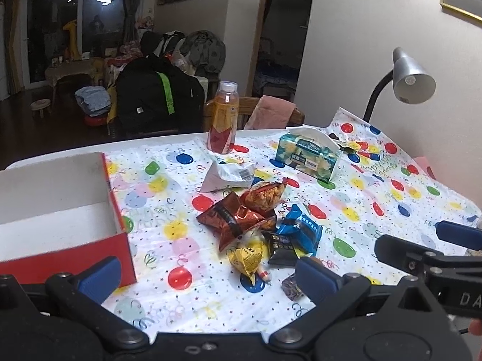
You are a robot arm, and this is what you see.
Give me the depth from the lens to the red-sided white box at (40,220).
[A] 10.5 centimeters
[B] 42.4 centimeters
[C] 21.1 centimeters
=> B
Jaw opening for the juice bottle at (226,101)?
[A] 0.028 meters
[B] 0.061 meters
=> B
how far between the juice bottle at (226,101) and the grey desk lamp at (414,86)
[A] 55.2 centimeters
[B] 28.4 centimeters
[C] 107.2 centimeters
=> A
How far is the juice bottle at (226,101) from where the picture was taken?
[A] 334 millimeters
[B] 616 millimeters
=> B
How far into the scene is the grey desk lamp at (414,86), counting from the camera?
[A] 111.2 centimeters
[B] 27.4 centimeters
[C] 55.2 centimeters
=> C
